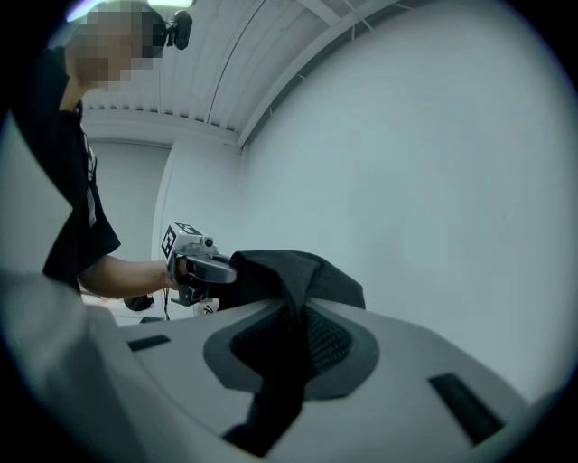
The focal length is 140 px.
Q1. I want to know how far the point at (246, 222) is from the camera. Use cm. A rough figure will do. Spell it out.
A1. One hundred forty centimetres.

Q2. Depth reading at the point at (235, 183)? Use cm. A rough figure will do. Spell it out.
A2. One hundred seventy-nine centimetres.

Q3. does the point at (328, 199) sit further than 50 centimetres away from the lens
Answer yes or no.
A3. Yes.

Q4. Check if the point at (275, 181) is closer to camera than the point at (327, 184). Answer yes or no.
A4. No.

